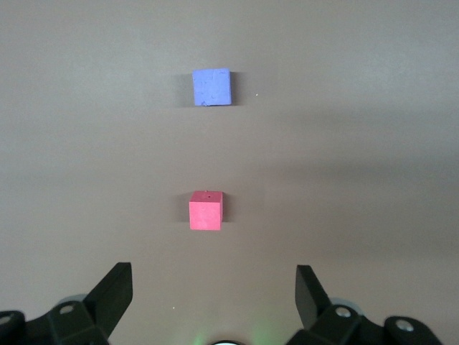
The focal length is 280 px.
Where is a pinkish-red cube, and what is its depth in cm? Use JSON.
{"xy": [205, 211], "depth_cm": 53.7}
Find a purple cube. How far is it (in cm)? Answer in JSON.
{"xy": [213, 87], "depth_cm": 47.2}
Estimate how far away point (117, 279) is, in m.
0.13
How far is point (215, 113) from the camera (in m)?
0.54
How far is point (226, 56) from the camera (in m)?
0.51
